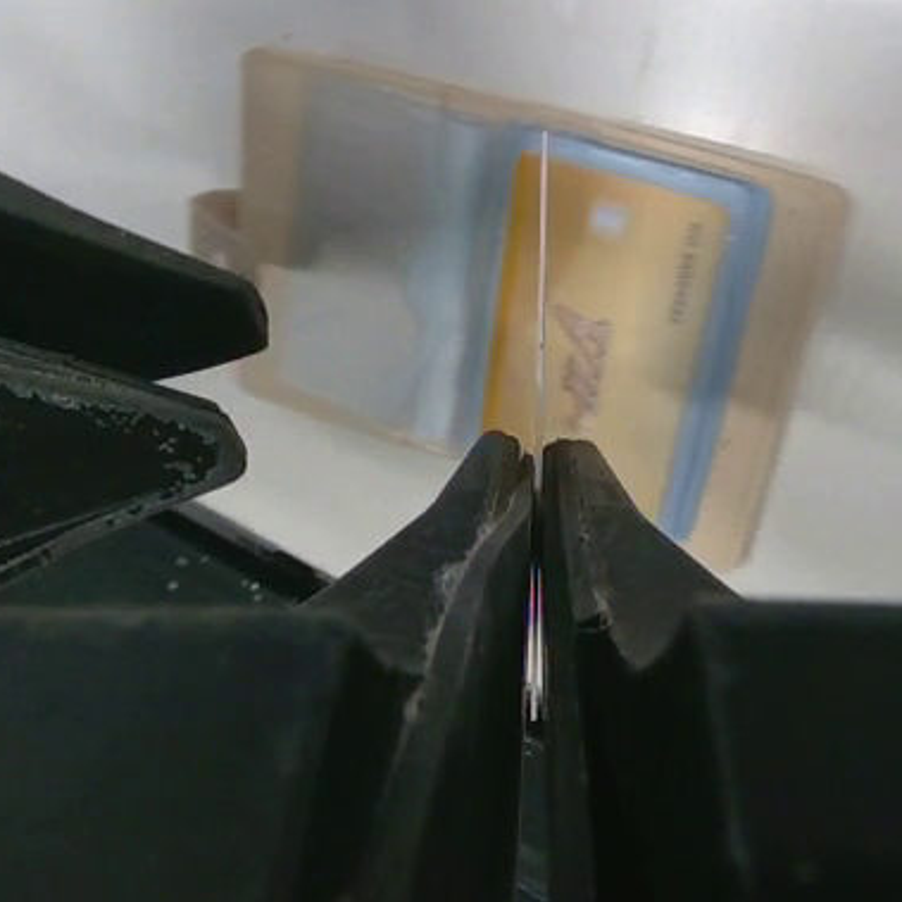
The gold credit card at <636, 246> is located 86 mm from the end effector's fingertips.
